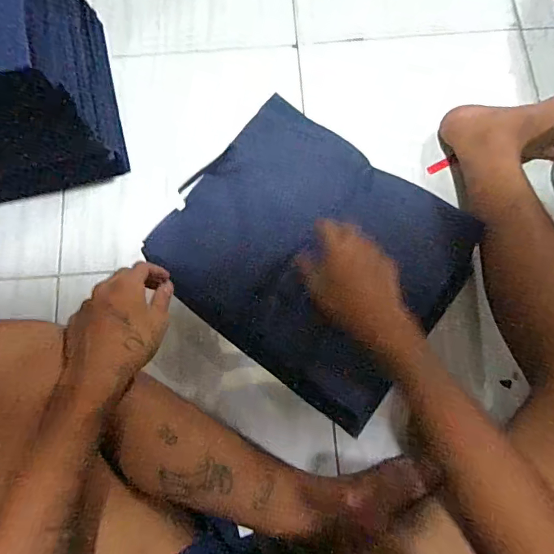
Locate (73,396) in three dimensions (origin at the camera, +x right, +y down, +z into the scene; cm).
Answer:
(-17.0, 10.0, 37.4)

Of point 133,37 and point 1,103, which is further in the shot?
point 133,37

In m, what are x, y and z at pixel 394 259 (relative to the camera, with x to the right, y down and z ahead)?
(0.168, -0.025, 0.642)

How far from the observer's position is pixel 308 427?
2.072 ft

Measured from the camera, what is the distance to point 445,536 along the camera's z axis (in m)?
0.457

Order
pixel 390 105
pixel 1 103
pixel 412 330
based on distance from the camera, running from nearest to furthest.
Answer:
pixel 412 330 → pixel 1 103 → pixel 390 105

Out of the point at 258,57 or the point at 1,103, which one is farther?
the point at 258,57

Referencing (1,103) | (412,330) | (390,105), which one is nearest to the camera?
(412,330)

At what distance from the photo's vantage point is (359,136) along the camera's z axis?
0.734 meters

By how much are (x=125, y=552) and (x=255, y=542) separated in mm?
145

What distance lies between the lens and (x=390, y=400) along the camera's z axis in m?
0.599

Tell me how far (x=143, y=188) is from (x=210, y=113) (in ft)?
0.566

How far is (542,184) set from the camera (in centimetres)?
70.1

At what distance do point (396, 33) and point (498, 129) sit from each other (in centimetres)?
28.7

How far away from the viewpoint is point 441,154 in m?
0.712

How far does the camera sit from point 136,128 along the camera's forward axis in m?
0.745

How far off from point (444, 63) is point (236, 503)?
0.743 m

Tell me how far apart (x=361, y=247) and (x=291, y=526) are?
37.3 centimetres

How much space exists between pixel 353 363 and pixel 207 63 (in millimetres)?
558

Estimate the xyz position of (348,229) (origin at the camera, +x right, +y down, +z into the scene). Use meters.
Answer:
(0.105, -0.070, 0.663)

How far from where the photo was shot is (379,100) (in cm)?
75.0

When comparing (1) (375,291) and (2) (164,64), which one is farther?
(2) (164,64)

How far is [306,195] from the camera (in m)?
0.670
